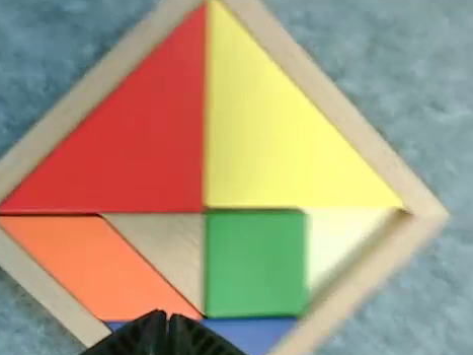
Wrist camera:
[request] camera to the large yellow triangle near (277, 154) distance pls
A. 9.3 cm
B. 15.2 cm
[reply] B. 15.2 cm
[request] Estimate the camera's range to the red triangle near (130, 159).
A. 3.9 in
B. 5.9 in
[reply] B. 5.9 in
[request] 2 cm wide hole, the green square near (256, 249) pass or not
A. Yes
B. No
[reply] B. No
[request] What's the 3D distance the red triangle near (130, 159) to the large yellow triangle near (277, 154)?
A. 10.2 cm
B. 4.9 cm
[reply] B. 4.9 cm
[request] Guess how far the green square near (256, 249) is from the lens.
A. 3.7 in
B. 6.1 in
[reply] B. 6.1 in
